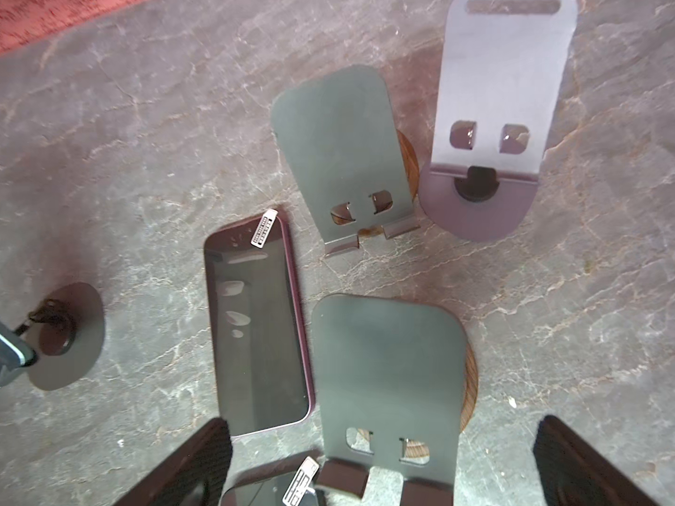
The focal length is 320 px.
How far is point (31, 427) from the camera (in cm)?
26.3
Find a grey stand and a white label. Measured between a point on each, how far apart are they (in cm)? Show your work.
Grey stand: at (388, 353), depth ≈ 13.9 cm
White label: at (309, 467), depth ≈ 21.0 cm
Gap in the image plane ≈ 10.3 cm
Depth gap = 21.0 − 13.9 = 7.1 cm
Total distance = √(gap in the image plane² + depth gap²) = √(10.3² + 7.1²) = 12.5 cm
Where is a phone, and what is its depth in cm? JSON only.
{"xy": [262, 371], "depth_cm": 23.0}
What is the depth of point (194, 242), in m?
0.273
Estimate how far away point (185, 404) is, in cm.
24.4
